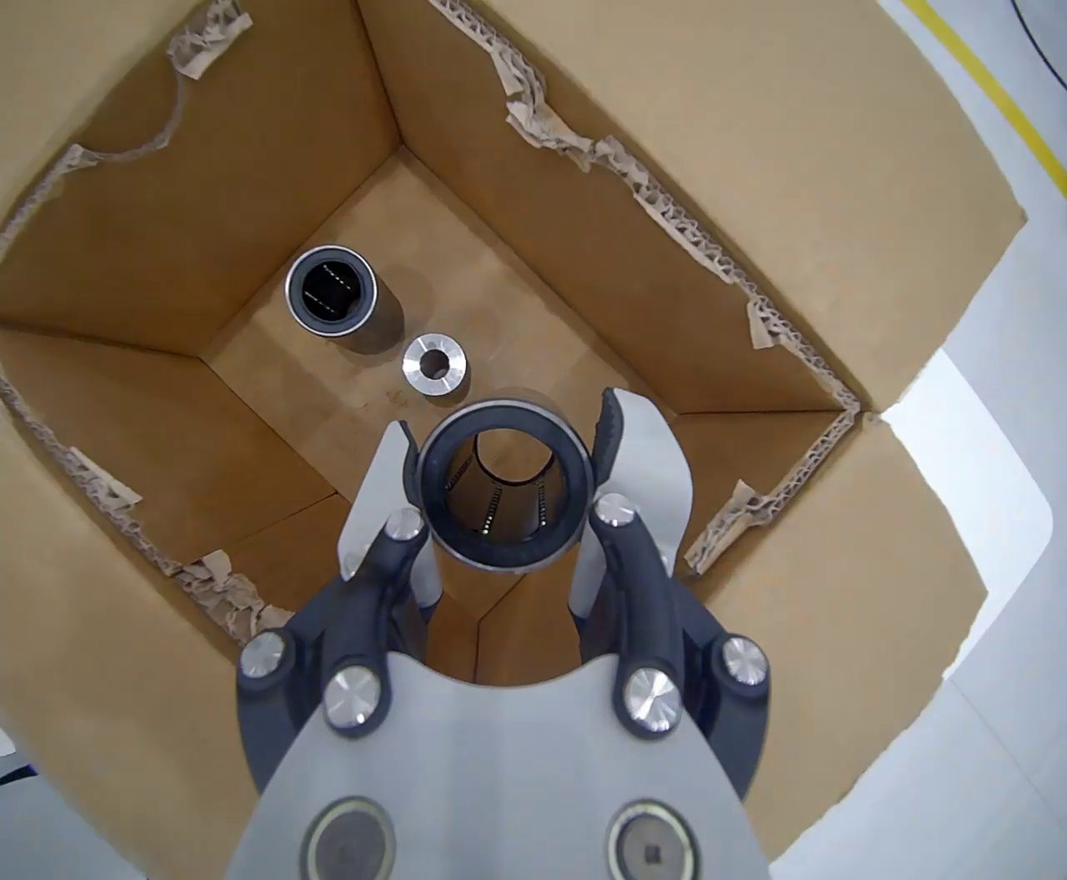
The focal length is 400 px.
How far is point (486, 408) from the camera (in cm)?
10.2
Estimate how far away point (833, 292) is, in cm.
14.0
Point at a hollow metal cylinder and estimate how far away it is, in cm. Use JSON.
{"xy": [335, 294], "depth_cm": 24.2}
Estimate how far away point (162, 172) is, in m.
0.169
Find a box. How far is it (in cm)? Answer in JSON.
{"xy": [743, 215], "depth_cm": 13.7}
